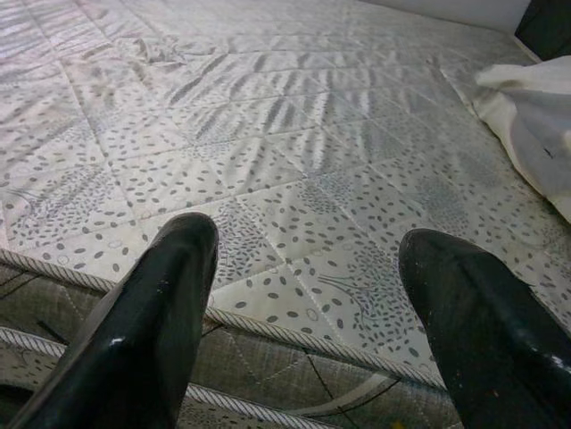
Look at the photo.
- i need the depth for pixel <203, 362>
- approx. 28.3 cm
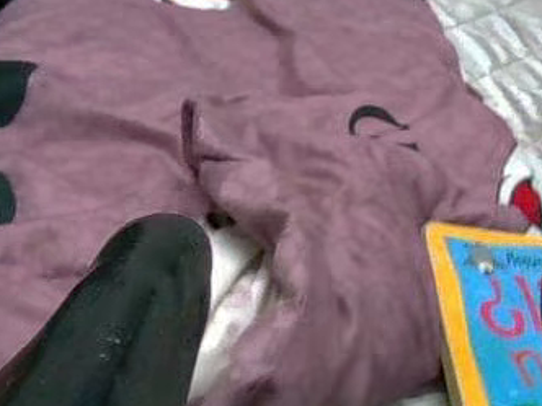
- i need the depth for pixel <390, 405>
- approx. 30.7 cm
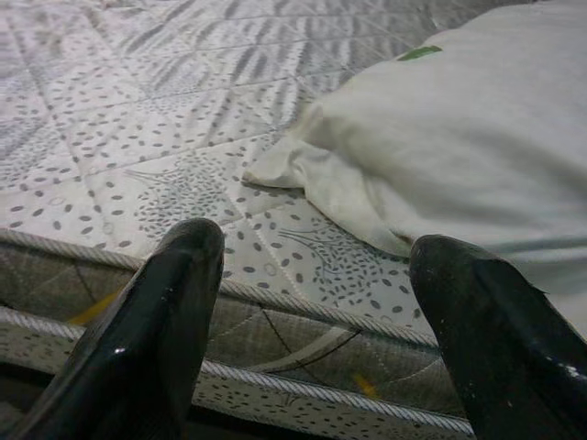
- i need the depth for pixel <185, 283>
- approx. 7.0 cm
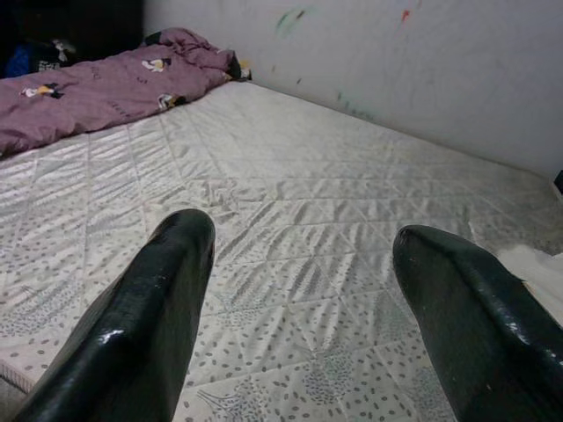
- i need the depth for pixel <297, 277>
- approx. 62.7 cm
